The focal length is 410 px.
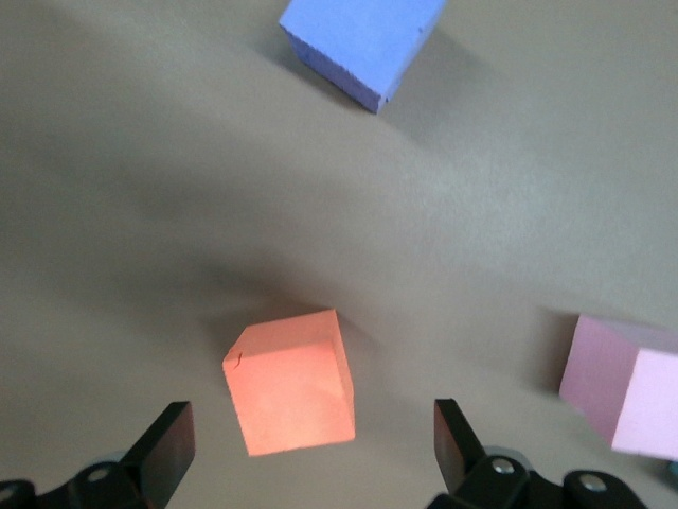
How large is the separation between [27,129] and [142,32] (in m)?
0.10

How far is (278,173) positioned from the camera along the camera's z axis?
26.0 cm

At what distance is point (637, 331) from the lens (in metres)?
0.26

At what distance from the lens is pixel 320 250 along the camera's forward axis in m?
0.27

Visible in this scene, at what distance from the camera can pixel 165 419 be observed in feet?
0.41

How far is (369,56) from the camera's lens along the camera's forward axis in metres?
0.19

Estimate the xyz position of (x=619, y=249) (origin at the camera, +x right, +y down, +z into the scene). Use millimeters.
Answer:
(180, -4, 263)

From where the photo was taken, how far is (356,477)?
11.66 inches

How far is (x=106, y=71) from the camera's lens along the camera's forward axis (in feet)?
0.82

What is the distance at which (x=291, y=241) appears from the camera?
267 mm

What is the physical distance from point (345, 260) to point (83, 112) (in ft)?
0.62

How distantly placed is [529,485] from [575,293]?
208mm

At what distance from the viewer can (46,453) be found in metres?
0.30

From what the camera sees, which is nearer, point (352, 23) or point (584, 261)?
point (352, 23)

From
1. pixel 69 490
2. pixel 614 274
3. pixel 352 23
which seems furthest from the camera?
pixel 614 274

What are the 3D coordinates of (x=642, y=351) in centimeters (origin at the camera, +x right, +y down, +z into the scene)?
(16.0, 5.0, 21.5)

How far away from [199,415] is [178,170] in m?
0.17

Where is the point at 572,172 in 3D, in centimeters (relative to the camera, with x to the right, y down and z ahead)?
(14.5, -5.3, 25.5)

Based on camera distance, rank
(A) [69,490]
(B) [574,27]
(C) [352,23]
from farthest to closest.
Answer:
(B) [574,27] → (C) [352,23] → (A) [69,490]

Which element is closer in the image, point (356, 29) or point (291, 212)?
point (356, 29)

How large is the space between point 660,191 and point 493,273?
0.12 metres

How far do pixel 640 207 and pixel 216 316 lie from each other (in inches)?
11.19

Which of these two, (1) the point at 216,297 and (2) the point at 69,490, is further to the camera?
(1) the point at 216,297
